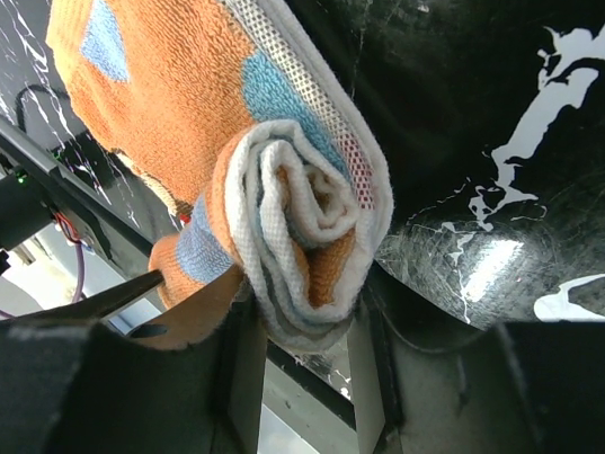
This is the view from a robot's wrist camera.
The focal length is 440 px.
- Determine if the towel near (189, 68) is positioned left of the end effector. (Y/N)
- Y
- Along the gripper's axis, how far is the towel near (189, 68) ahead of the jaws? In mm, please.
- The towel near (189, 68): 24mm.
